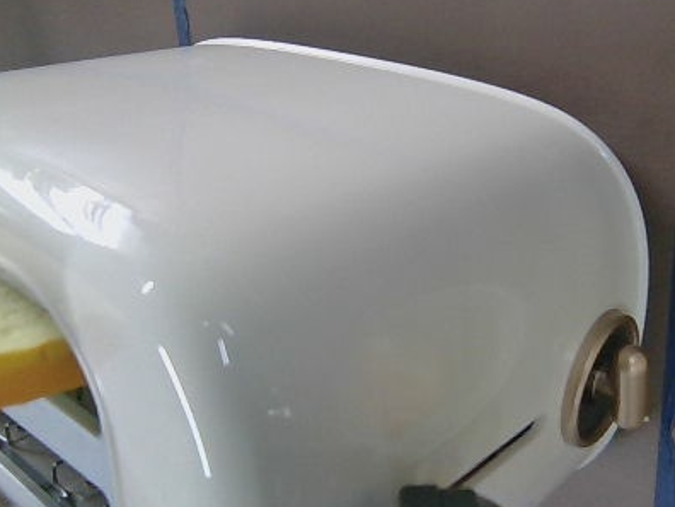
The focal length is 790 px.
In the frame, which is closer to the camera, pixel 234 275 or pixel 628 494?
pixel 234 275

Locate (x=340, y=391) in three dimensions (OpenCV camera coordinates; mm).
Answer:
(1, 27, 155)

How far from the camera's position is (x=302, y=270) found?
155 millimetres

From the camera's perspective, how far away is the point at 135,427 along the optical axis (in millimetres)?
156

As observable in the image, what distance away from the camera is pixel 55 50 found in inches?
18.50

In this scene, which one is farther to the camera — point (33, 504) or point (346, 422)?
point (33, 504)

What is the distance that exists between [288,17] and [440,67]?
0.079 metres

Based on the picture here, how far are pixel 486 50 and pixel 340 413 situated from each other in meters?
0.154

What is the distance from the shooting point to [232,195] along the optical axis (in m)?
0.165

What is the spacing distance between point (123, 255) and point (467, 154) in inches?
3.44

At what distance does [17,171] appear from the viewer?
0.599ft

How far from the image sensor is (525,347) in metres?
0.195

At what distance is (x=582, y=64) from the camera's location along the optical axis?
0.238 metres

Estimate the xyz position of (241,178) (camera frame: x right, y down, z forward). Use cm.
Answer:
(-2.1, -1.6, 17.2)

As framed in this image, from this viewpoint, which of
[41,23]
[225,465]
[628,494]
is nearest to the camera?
[225,465]

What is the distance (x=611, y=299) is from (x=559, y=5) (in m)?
0.092

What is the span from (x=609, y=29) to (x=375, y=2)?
0.094m

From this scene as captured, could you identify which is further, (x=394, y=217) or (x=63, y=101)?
(x=63, y=101)

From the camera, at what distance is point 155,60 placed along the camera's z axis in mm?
283

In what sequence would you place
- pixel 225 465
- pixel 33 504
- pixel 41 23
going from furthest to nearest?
1. pixel 41 23
2. pixel 33 504
3. pixel 225 465

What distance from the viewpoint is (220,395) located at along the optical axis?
0.144 meters

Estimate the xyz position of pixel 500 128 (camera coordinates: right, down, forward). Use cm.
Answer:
(4.4, -3.3, 20.9)

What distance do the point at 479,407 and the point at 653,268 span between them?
0.092 metres
